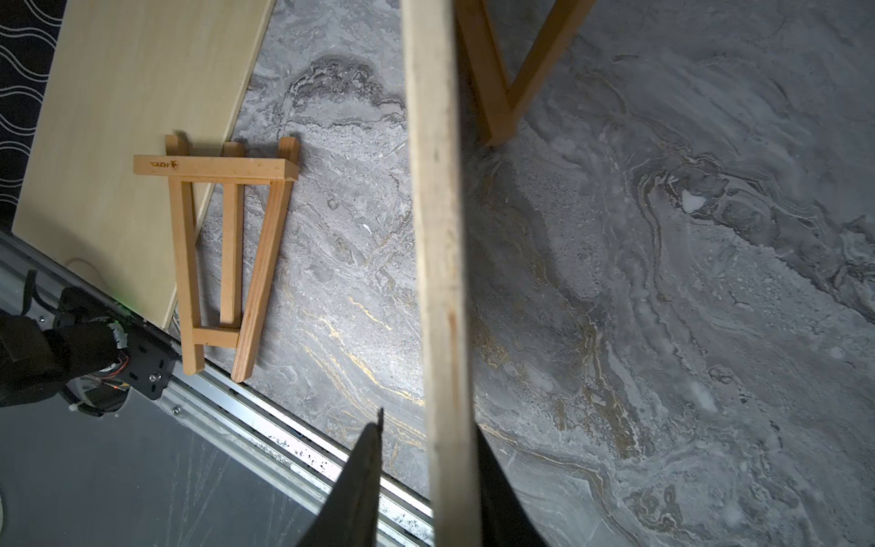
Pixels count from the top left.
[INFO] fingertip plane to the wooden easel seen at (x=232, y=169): 29.5 cm
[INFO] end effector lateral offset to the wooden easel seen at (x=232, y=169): left by 22.1 cm
